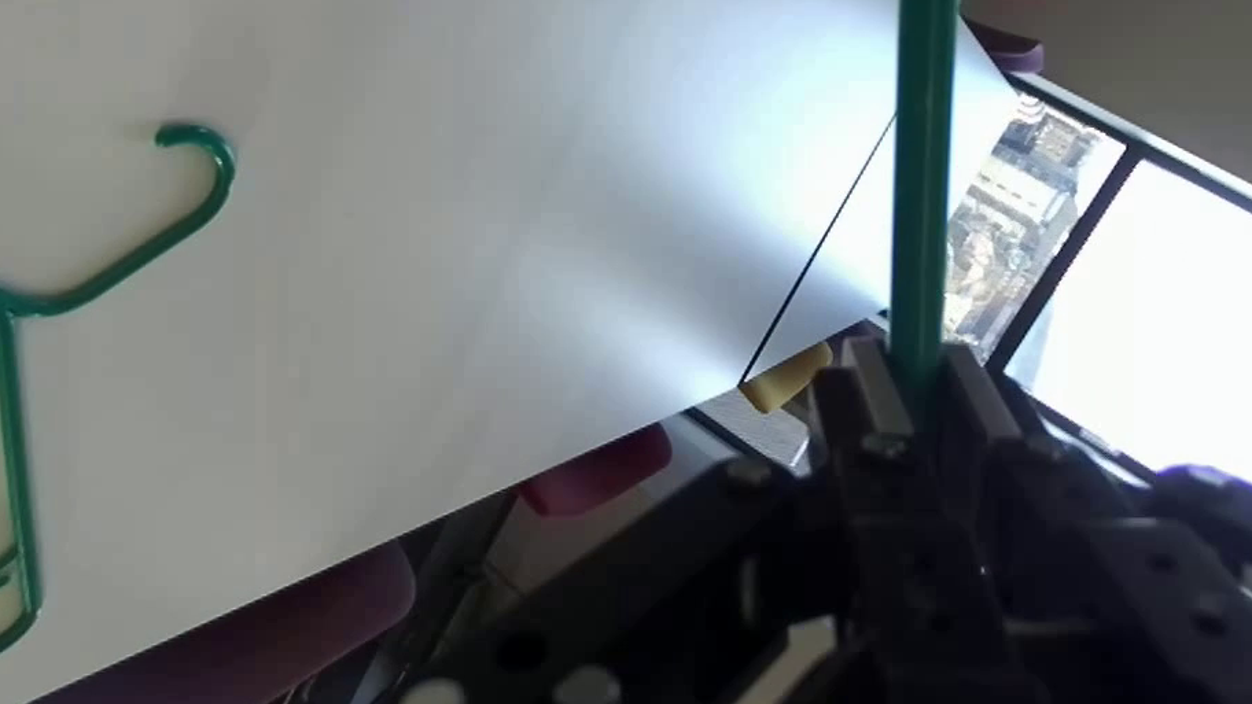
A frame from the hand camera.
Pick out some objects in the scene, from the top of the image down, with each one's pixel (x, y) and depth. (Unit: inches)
- purple chair: [1011, 52]; 95.0 in
- red chair: [577, 486]; 46.9 in

